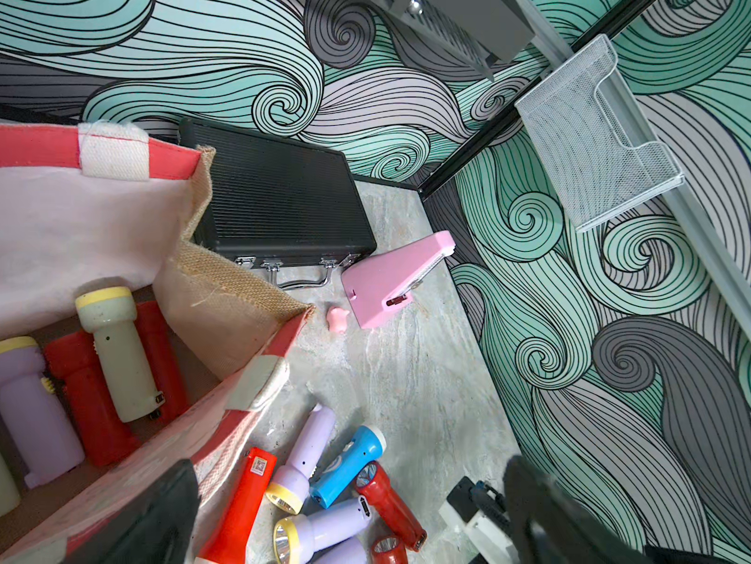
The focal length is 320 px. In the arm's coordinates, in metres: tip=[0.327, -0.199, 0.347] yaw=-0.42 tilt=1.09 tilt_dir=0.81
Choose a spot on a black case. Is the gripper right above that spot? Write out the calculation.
Black case: at (285, 212)
Going straight down, the gripper lands at: (181, 479)
Gap right in the image: about 0.057 m
Gap up in the image: about 0.335 m
Image right, in the arm's axes = (cos(yaw), sin(yaw)) = (cos(-0.42), sin(-0.42)) = (0.913, -0.408)
Image up, in the arm's axes = (-sin(yaw), cos(yaw)) = (0.408, 0.913)
Move = gap right * image right + gap up * image up = 0.057 * (0.913, -0.408) + 0.335 * (0.408, 0.913) = (0.189, 0.283) m
Goal = tip + move = (0.327, -0.199) + (0.189, 0.283) = (0.516, 0.084) m
Distance to move = sqrt(0.189^2 + 0.283^2) = 0.340 m
Lined up (within 0.02 m)? 0.340 >= 0.02, so no
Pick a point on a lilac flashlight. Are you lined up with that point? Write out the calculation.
Lilac flashlight: at (288, 488)
Going straight down, the gripper lands at: (181, 479)
Gap right in the image: about 0.116 m
Gap up in the image: about -0.010 m
Image right, in the arm's axes = (cos(yaw), sin(yaw)) = (cos(-0.42), sin(-0.42)) = (0.913, -0.408)
Image up, in the arm's axes = (-sin(yaw), cos(yaw)) = (0.408, 0.913)
Move = gap right * image right + gap up * image up = 0.116 * (0.913, -0.408) + (-0.010) * (0.408, 0.913) = (0.102, -0.056) m
Goal = tip + move = (0.327, -0.199) + (0.102, -0.056) = (0.429, -0.255) m
Distance to move = sqrt(0.102^2 + (-0.056)^2) = 0.116 m
Lined up (within 0.02 m)? 0.116 >= 0.02, so no
